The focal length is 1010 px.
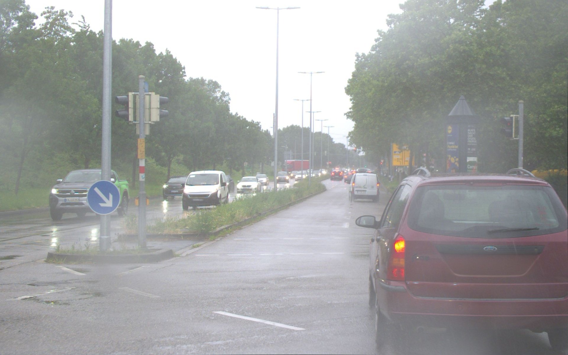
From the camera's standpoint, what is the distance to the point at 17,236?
17129 mm

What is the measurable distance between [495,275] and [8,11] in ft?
211

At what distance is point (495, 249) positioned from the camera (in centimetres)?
725

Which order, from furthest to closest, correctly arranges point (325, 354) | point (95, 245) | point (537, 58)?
point (537, 58) → point (95, 245) → point (325, 354)

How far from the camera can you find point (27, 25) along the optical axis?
66.5m

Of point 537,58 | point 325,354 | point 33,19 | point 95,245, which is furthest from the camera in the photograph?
point 33,19

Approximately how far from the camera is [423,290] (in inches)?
289

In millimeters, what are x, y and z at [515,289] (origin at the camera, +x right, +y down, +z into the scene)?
(1667, 821, 7232)

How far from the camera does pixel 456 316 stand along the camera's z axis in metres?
7.21

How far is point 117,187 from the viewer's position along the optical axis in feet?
57.3

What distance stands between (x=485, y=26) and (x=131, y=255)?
43857 mm

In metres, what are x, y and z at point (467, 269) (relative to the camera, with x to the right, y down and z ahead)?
(1.29, 0.66, 7.08)

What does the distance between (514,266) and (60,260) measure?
11.1m

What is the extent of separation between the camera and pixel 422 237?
736 centimetres

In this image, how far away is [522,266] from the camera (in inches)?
284

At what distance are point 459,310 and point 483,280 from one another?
0.27m

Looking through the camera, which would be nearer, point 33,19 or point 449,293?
point 449,293

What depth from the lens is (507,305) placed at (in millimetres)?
7217

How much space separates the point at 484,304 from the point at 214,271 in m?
8.50

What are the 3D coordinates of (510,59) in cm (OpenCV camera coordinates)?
(1299, -648, 5765)

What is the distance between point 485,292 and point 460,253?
0.32 m

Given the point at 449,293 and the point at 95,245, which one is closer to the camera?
the point at 449,293
